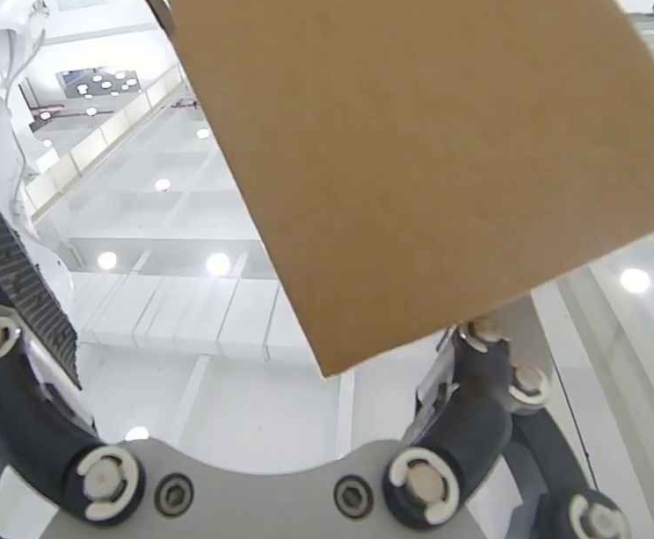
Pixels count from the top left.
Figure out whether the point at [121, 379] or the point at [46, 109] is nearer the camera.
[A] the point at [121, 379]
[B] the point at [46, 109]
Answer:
[A]
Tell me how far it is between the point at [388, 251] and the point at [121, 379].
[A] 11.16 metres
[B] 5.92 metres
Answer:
[B]
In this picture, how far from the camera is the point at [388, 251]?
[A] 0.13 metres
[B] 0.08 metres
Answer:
[B]
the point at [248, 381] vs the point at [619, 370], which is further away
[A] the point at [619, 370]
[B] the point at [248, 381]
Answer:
[B]
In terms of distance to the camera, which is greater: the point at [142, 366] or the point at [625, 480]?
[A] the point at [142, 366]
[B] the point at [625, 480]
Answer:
[A]
